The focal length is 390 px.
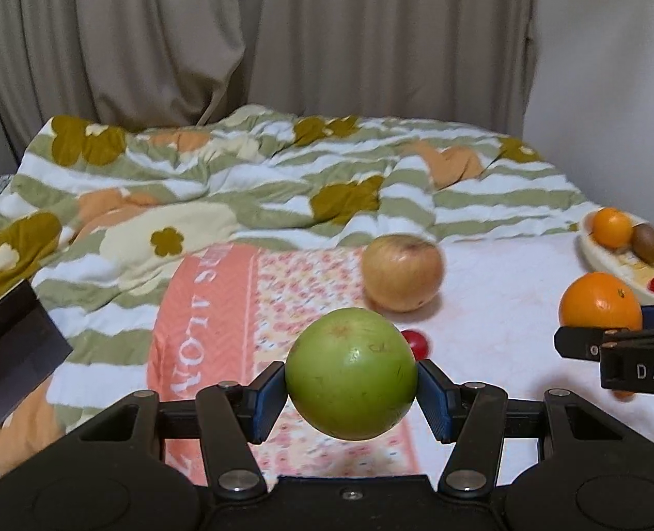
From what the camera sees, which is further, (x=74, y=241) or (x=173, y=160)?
(x=173, y=160)

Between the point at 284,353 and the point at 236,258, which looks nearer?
the point at 284,353

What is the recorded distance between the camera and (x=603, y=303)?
0.175 meters

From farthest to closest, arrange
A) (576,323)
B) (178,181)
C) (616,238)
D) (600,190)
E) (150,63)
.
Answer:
1. (150,63)
2. (600,190)
3. (178,181)
4. (616,238)
5. (576,323)

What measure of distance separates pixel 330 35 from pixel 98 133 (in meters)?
0.847

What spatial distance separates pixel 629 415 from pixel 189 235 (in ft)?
2.388

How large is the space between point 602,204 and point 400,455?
1154 millimetres

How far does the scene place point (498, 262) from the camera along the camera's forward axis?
388mm

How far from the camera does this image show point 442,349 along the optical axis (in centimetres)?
30.0

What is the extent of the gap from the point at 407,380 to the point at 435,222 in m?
0.719

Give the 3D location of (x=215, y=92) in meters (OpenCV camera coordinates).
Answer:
(-0.381, -0.582, 1.170)

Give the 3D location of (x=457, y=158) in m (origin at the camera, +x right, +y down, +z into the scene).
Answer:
(0.352, -0.295, 0.982)

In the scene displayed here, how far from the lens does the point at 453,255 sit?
1.309 ft

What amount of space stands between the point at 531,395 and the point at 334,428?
0.681ft

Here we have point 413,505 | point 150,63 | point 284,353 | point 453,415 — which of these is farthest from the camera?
point 150,63

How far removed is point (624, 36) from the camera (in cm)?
71.4

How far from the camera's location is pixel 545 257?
0.396 meters

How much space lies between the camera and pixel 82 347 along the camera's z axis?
52.5 cm

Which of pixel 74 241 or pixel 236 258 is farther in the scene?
pixel 74 241

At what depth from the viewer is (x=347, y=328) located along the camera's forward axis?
0.437ft

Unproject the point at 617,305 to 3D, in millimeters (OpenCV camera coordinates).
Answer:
(163, 21, 172)

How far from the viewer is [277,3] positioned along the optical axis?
1083 millimetres

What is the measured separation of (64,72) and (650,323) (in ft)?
5.286
